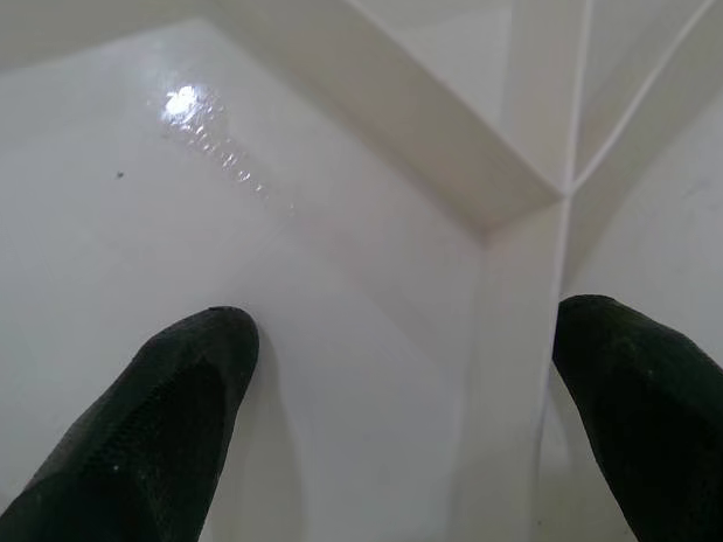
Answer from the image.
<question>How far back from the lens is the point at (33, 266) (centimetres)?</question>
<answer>10.0 cm</answer>
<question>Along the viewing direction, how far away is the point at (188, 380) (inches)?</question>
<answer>2.9 in</answer>
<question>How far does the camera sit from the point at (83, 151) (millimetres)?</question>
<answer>104 mm</answer>
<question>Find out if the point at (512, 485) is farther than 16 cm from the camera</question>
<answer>No</answer>
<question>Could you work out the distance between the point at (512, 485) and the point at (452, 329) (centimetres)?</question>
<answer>3.4 cm</answer>
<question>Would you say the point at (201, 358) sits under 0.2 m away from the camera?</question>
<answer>Yes</answer>
